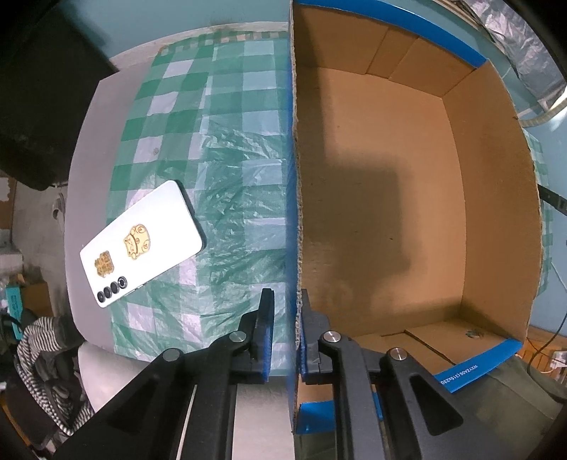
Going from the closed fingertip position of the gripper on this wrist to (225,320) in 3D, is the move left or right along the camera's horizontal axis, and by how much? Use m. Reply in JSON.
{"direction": "left", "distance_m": 0.052}

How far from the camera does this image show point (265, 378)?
2.60 inches

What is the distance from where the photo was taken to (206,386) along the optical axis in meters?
0.051

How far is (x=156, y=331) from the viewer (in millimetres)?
185

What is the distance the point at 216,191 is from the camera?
0.189m

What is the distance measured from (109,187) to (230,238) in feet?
0.534

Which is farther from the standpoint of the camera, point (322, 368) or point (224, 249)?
point (224, 249)

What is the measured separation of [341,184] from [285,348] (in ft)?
0.536

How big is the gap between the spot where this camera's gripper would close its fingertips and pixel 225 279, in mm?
77

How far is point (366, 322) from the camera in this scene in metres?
0.190

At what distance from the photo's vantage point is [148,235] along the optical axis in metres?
0.181

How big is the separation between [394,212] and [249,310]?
16.7cm

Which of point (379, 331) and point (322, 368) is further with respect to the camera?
point (379, 331)

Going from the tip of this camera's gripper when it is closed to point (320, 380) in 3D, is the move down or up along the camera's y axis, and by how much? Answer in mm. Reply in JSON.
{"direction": "down", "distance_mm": 18}

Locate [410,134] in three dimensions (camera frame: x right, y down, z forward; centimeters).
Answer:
(14.4, -11.7, 19.3)

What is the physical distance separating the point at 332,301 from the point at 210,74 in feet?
0.919

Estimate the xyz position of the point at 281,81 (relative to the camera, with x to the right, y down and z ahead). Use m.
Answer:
(0.000, -0.170, 0.191)

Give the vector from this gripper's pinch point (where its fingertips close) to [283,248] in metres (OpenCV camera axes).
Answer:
(0.001, -0.026, 0.059)

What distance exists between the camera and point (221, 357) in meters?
0.065

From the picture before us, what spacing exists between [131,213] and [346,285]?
0.729 ft

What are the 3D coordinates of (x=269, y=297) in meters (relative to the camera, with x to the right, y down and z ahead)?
(-0.007, 0.031, 0.112)

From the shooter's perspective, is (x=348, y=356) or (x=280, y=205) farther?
(x=280, y=205)

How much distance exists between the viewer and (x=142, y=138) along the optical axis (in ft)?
0.613

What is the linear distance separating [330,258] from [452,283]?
6.34 inches

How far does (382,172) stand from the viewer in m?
0.192
